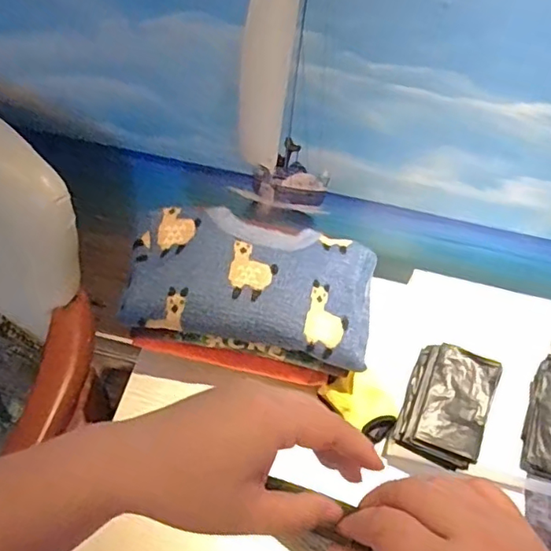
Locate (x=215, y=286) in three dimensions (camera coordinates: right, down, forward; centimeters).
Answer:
(-7.9, 1.4, 71.7)

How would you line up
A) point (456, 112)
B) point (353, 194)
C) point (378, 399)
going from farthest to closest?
1. point (353, 194)
2. point (378, 399)
3. point (456, 112)

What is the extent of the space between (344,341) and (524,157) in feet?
1.12

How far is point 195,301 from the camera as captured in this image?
70.9 centimetres

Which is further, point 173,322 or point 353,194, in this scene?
point 353,194

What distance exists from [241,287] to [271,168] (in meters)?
0.24

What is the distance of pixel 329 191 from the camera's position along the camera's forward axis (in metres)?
0.87

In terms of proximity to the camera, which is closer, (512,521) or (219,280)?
(512,521)

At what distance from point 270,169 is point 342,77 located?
8.30 inches

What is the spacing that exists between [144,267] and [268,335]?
0.636 feet

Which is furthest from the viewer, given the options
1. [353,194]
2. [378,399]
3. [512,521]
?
[353,194]

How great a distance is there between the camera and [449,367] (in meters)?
0.76

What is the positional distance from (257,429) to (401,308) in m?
1.09

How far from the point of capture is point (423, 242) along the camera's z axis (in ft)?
2.94

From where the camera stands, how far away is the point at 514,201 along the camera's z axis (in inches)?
31.39

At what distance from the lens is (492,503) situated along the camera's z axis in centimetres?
26.8

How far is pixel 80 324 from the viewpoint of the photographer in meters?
0.88

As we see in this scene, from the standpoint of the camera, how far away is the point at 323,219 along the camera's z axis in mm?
912

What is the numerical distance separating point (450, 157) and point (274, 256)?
10.86 inches

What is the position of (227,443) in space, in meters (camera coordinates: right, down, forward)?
(-0.024, 0.086, 0.282)

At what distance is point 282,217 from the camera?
941 mm

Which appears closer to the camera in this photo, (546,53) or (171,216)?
(546,53)

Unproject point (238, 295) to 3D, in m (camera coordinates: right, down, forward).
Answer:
(-0.048, 0.026, 0.714)
